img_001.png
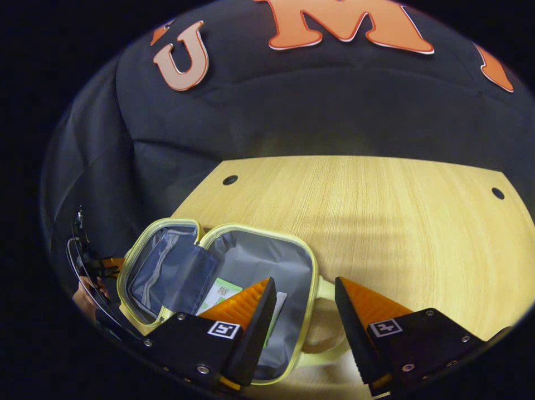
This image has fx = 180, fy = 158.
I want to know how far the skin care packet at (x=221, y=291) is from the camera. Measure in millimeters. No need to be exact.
265
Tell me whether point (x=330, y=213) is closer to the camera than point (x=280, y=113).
Yes
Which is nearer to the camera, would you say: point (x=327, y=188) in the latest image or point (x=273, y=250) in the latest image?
point (x=273, y=250) in the latest image
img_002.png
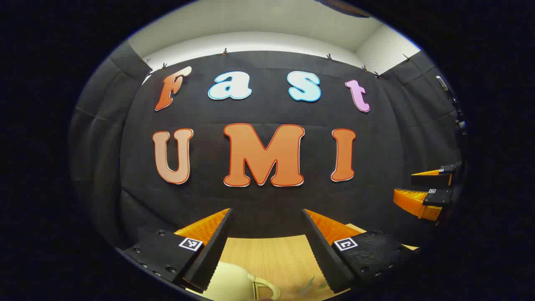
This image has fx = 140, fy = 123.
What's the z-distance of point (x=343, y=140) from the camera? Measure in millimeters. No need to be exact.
558
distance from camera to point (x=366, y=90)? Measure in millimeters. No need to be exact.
554
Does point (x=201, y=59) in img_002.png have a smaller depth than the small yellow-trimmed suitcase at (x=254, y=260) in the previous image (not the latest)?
No
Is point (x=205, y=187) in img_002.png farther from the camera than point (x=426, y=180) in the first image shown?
Yes
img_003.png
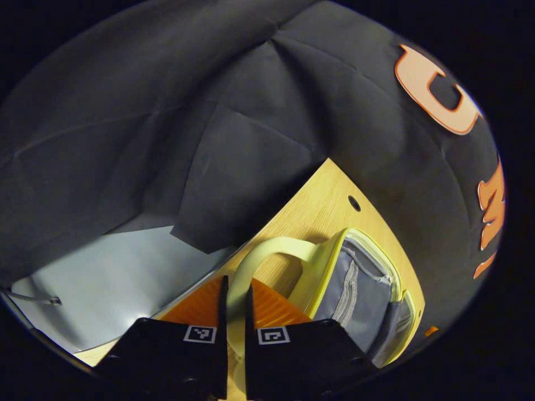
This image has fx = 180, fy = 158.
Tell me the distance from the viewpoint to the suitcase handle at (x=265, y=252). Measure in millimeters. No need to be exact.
171
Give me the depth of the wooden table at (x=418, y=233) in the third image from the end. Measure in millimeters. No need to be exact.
236
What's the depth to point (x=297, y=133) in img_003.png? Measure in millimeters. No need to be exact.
523
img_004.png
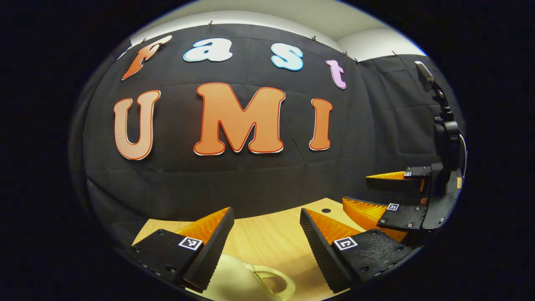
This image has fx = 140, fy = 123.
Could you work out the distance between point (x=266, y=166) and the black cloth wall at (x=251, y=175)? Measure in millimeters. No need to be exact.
80
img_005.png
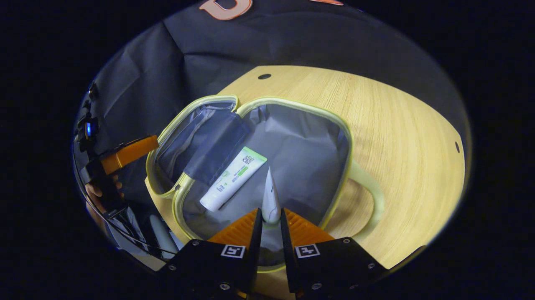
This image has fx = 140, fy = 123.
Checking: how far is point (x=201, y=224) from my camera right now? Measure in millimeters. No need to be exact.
201
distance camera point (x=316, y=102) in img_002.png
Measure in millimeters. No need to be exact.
567
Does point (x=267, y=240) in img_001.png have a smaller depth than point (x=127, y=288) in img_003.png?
Yes
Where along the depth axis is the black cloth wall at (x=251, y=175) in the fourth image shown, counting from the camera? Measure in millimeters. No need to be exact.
560
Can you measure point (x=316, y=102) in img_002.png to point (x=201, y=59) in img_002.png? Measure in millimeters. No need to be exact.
730
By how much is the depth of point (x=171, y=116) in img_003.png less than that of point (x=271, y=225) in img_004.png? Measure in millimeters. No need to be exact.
166
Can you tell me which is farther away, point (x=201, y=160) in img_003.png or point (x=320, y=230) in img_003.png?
point (x=201, y=160) in img_003.png
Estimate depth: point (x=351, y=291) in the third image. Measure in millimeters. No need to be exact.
213
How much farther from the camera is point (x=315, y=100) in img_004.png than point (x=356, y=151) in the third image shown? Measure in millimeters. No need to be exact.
107
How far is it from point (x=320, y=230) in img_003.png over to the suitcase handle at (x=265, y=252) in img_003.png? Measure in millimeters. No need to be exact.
180
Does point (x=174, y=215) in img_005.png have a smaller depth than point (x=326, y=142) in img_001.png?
Yes
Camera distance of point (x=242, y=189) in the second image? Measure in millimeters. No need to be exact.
574
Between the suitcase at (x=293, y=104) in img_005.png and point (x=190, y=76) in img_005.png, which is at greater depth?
point (x=190, y=76) in img_005.png
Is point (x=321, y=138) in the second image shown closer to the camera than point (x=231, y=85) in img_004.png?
No
